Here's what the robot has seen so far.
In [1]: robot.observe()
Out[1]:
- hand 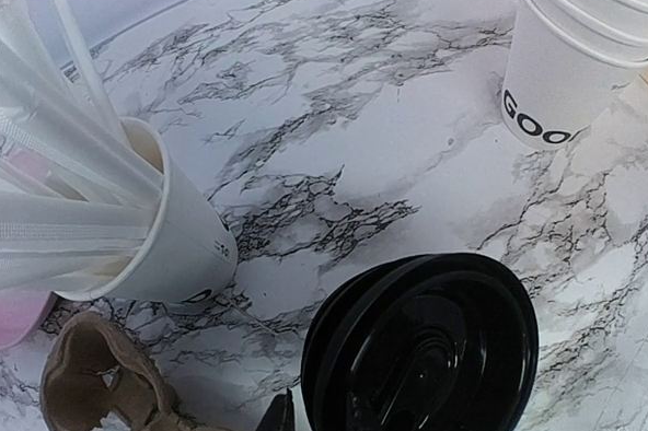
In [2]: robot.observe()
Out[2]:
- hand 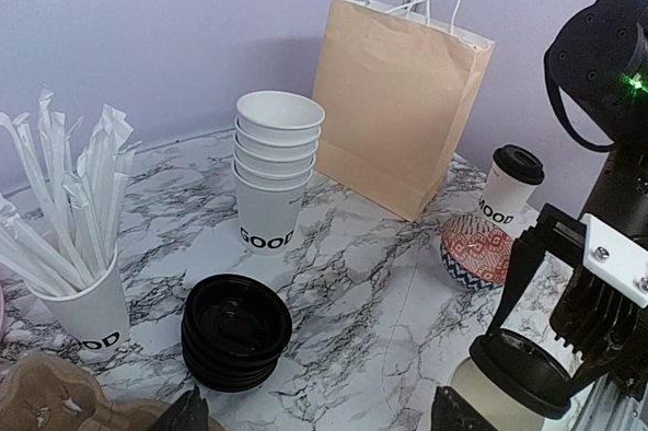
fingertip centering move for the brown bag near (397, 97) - Right: 10 cm / up: 4 cm
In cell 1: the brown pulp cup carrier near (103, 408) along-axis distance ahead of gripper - 8 cm
